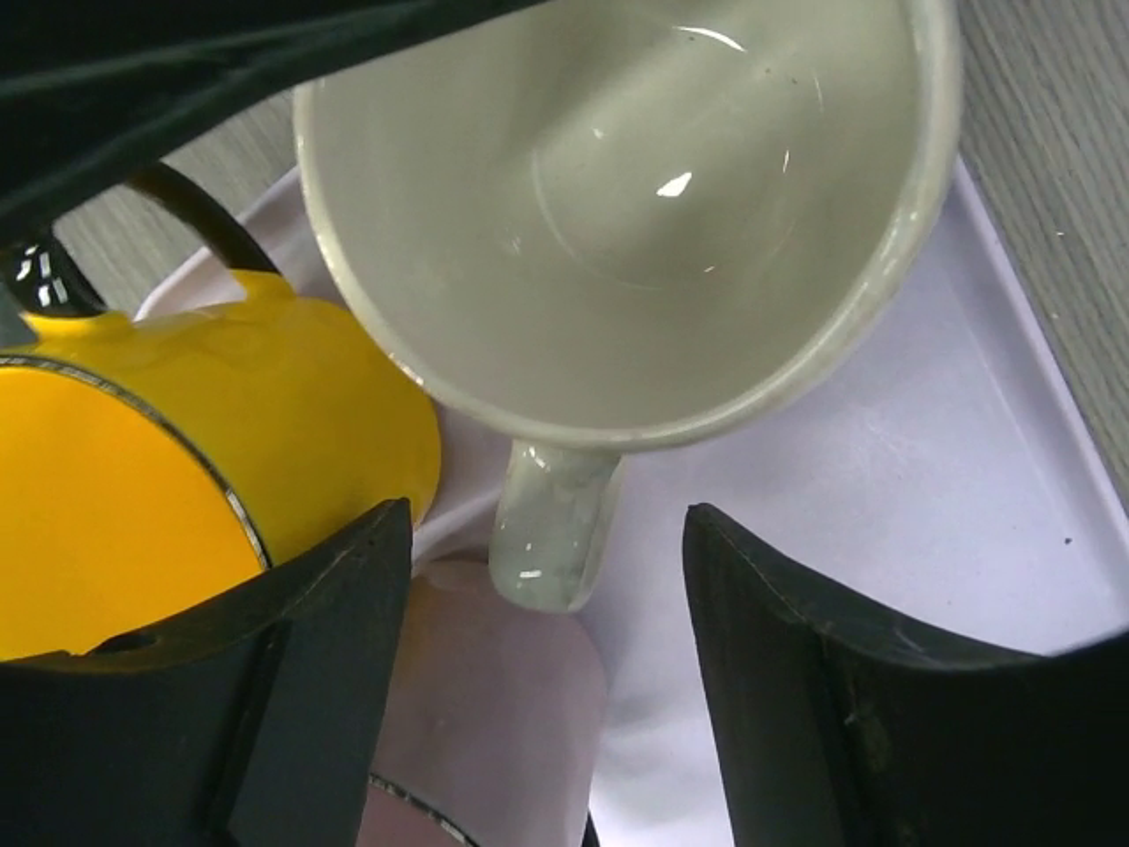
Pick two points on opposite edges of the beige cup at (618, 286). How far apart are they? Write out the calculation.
Physical span ~ 7.2 cm
Endpoints: (396, 361), (948, 175)
Span in pixels = sqrt((948 - 396)**2 + (361 - 175)**2) = 582 px
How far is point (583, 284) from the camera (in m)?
0.159
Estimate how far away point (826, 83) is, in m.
0.142
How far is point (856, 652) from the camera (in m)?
0.066
